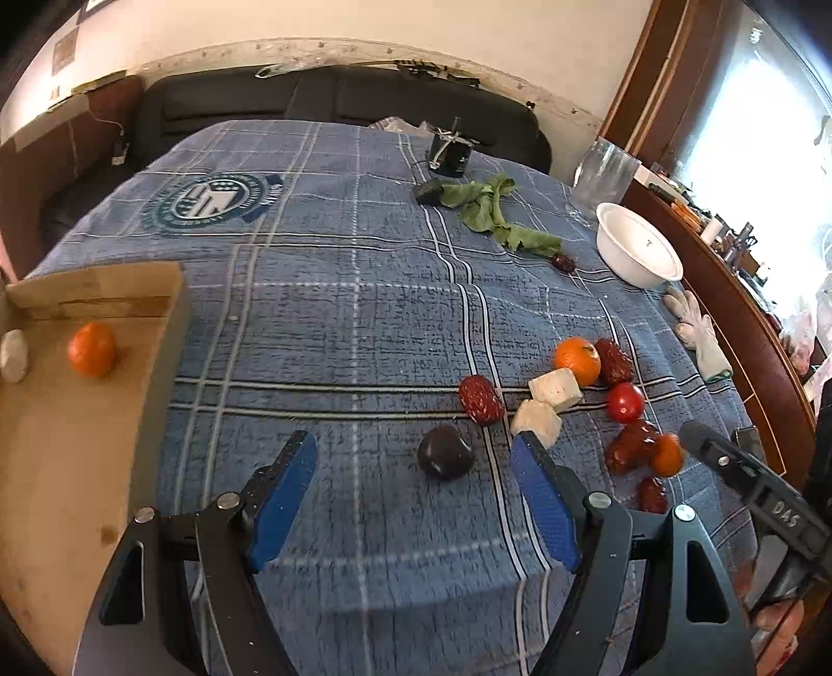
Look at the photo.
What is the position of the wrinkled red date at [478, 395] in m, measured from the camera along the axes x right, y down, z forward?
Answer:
[0.034, 0.024, 0.164]
